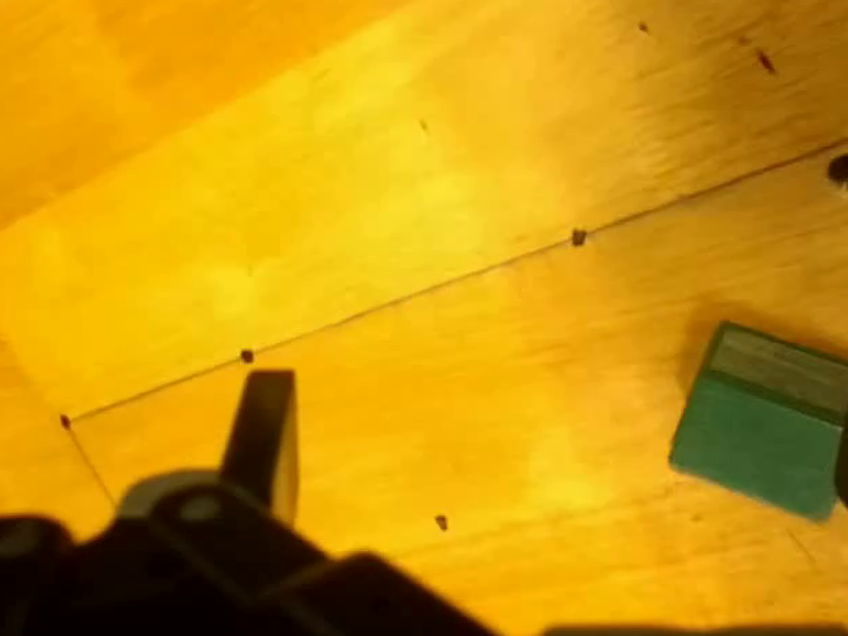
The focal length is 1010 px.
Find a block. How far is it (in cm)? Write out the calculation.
Position in the image: (764, 417)
Opposite edges: (746, 496), (796, 345)
Span in the image = sqrt((796 - 746)**2 + (496 - 345)**2) = 159 px
Real span ~ 4.3 cm
Distance from the camera = focal length * real span / span in the image = 1010 * 4.3 / 159 = 27.3 cm
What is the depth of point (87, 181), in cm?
36.7
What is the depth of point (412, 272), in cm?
32.2
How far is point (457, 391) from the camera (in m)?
0.331
